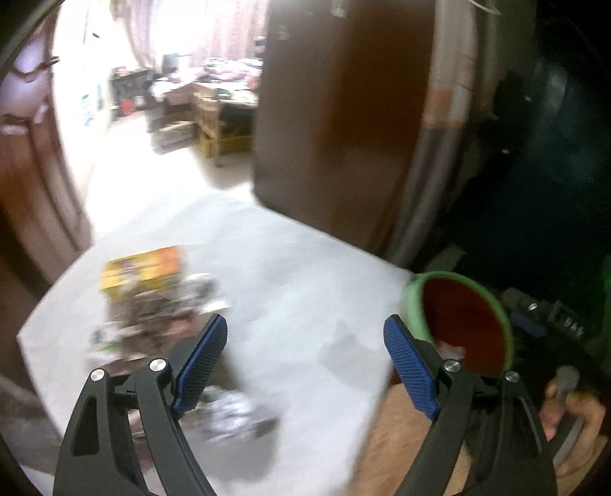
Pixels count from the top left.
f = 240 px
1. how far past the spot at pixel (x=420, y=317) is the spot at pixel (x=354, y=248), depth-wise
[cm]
Approx. 13.0 cm.
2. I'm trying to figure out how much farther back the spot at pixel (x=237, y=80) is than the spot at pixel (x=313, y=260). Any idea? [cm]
Approx. 132.5 cm.
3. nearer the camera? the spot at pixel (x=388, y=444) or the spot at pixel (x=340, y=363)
The spot at pixel (x=388, y=444).
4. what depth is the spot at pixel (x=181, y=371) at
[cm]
Approx. 6.7 cm.
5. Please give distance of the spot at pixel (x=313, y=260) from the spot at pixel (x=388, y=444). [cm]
Approx. 28.8 cm.
